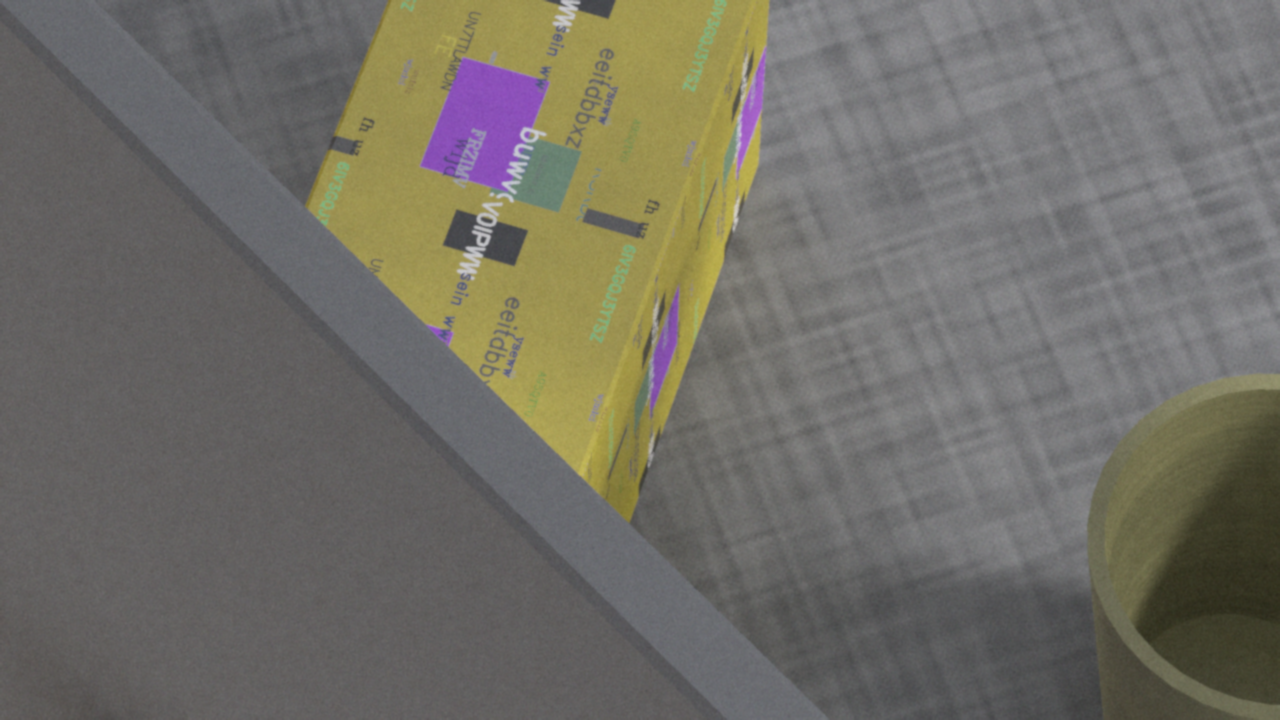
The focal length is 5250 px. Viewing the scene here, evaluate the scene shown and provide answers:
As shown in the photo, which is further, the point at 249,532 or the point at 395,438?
the point at 249,532

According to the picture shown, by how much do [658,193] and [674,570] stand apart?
44.7 centimetres

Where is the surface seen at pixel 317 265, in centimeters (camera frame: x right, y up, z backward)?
(-3.0, 0.9, -48.4)

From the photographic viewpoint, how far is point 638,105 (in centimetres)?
92.4

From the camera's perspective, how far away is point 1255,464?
0.919m

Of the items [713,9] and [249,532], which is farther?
[713,9]

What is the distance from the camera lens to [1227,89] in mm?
1015

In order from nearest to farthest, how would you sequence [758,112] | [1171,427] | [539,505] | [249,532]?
[539,505] < [249,532] < [1171,427] < [758,112]

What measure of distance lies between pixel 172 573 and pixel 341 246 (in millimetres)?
104

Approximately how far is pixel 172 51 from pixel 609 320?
15.0 cm

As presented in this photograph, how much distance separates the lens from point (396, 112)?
923 mm

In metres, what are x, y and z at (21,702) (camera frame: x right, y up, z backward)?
(-0.081, -0.045, -0.687)

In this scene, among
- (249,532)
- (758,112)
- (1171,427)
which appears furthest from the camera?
(758,112)

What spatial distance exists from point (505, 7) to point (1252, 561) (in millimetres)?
167

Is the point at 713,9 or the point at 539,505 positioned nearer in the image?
the point at 539,505

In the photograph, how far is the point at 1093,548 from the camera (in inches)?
34.89

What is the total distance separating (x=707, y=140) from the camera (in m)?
0.924

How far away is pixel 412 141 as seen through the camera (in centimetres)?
92.0

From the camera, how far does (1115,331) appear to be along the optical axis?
0.990 metres

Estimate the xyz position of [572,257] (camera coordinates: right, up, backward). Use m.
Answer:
(-0.012, 0.018, -0.910)

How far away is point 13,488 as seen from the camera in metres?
0.614

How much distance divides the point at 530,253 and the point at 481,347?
20mm

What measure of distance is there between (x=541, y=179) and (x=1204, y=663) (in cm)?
15.3
